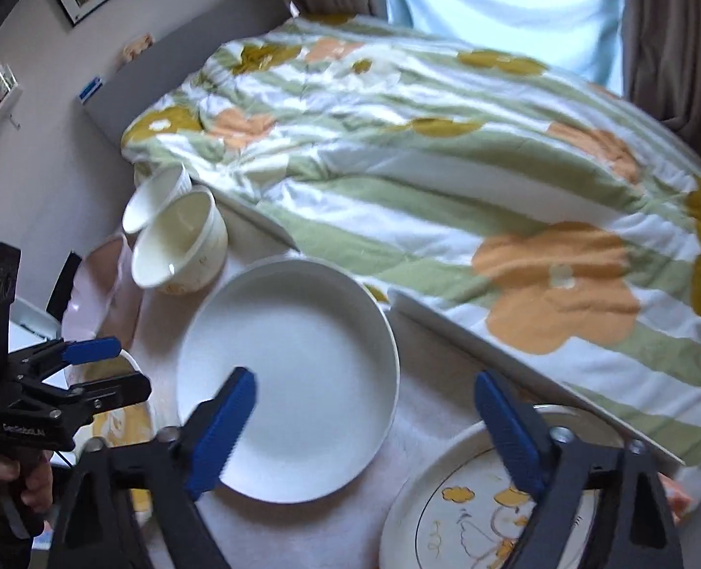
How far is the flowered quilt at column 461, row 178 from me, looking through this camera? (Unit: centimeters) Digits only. 43.5
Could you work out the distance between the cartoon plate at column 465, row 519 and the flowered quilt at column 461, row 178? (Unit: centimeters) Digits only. 45.0
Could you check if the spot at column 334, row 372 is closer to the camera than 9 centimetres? nope
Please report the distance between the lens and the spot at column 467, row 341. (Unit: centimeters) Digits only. 17.2
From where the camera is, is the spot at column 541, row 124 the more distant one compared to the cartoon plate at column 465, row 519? yep
